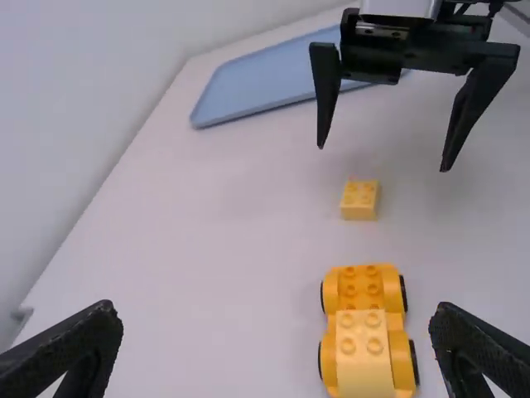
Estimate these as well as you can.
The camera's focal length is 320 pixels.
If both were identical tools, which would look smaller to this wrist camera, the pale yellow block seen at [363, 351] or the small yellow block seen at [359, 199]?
the small yellow block
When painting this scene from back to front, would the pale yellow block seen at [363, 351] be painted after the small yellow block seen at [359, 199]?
yes
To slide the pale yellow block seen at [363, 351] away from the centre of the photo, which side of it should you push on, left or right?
left
